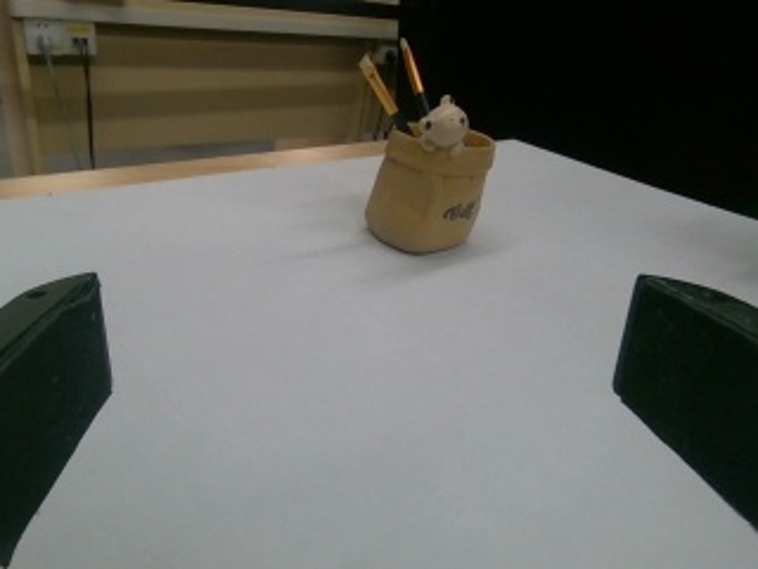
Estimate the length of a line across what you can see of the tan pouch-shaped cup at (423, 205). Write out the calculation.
Physical size ≈ 7.2 cm
Edge pixels: (408, 252), (441, 150)
Apparent size = √((441 − 408)² + (252 − 150)²) = 107 px
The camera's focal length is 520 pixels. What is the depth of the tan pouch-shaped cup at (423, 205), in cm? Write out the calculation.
Depth = focal length × physical size ÷ apparent size = 520 × 7.2 ÷ 107 = 35.0 cm
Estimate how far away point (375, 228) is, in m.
0.378
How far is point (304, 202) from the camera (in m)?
0.433
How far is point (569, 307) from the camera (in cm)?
33.0
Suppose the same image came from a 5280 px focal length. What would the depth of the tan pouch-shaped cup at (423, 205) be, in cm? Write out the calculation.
Depth = focal length × physical size ÷ apparent size = 5280 × 7.2 ÷ 107 = 355.3 cm
